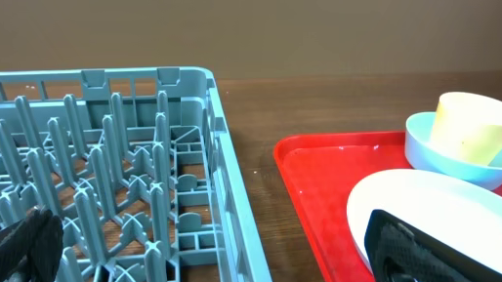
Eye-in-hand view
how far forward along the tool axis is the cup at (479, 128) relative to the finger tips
around 215 millimeters
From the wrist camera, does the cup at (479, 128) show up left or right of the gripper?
right
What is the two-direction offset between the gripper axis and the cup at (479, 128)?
right: 274 millimeters; down: 84 millimeters
